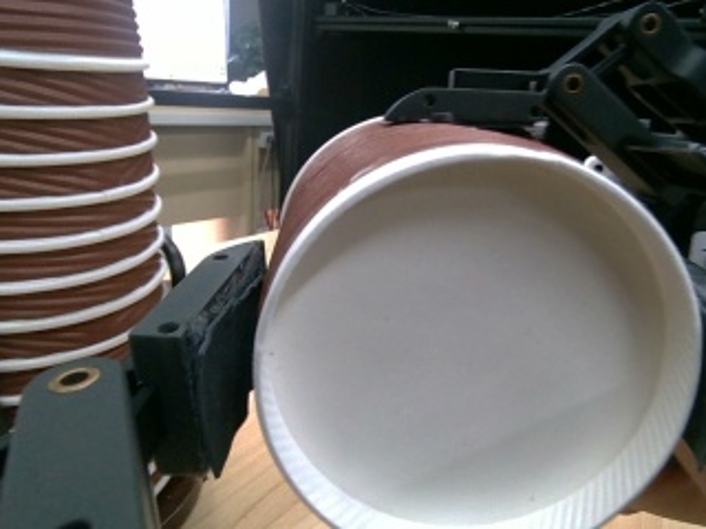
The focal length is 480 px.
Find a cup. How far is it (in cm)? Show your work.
Pixel: (477, 347)
Opposite edges: (259, 324), (698, 324)
Apparent size = 698 - 259 = 439 px
True size ≈ 6.8 cm
Depth = focal length × true size / apparent size = 480 × 6.8 / 439 = 7.4 cm
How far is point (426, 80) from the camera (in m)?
1.297
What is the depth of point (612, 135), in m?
0.123
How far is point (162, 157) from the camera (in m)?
1.584
